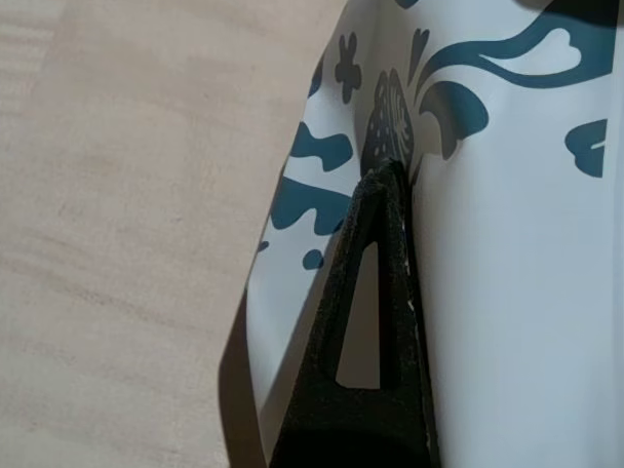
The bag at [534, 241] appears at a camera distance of 84 mm.
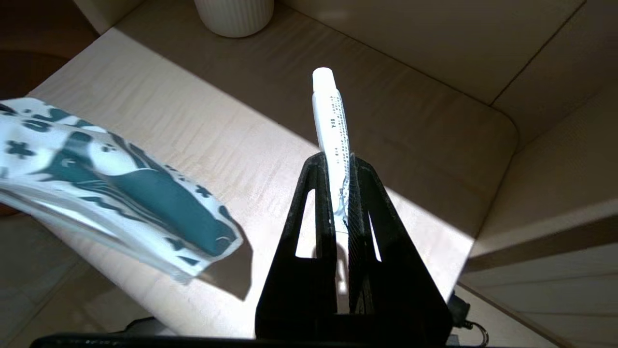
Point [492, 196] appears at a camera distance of 297 mm.
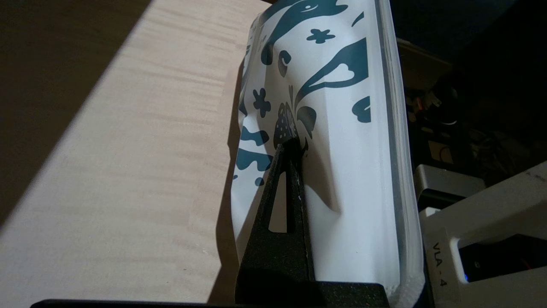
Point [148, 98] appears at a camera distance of 192 mm.
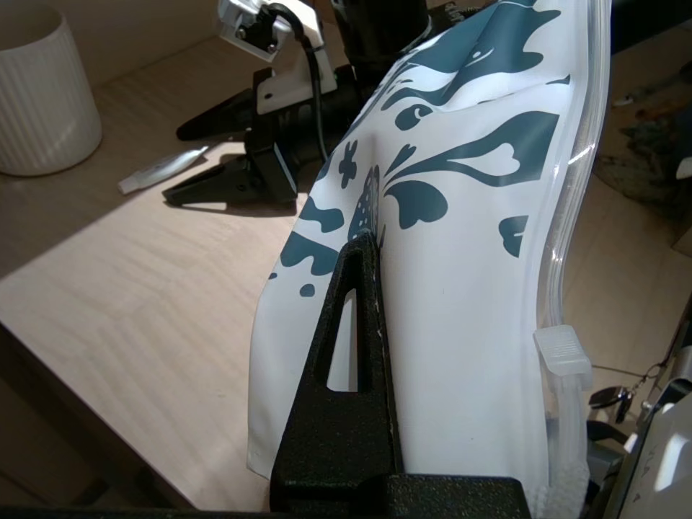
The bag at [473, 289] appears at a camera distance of 84 mm.
